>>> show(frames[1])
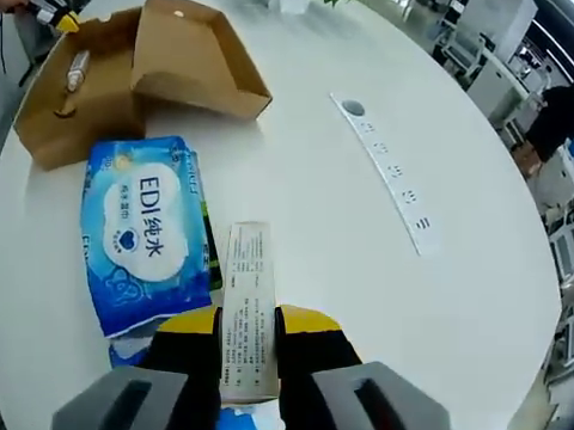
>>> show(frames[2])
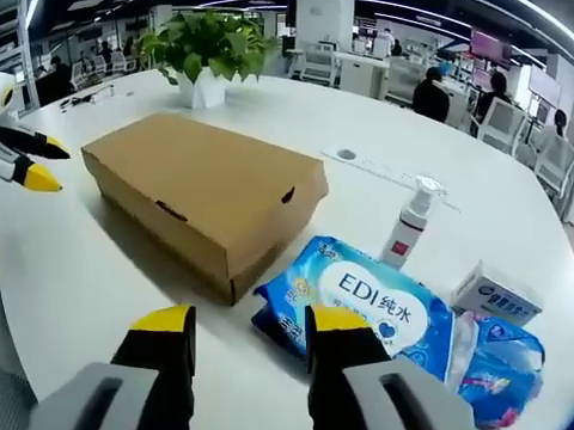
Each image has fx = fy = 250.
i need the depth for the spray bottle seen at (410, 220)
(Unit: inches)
8.3 in
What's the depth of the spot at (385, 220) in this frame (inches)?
13.5 in
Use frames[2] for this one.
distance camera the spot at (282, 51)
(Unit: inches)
167.4 in
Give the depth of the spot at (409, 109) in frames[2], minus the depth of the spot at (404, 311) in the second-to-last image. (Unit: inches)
87.8 in
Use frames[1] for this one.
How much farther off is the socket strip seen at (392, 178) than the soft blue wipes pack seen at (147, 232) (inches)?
5.7 in
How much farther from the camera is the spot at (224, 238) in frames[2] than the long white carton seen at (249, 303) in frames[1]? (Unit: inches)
2.1 in
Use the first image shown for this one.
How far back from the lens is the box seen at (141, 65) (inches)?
8.2 in
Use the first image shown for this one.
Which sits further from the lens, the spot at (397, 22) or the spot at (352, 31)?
The spot at (397, 22)
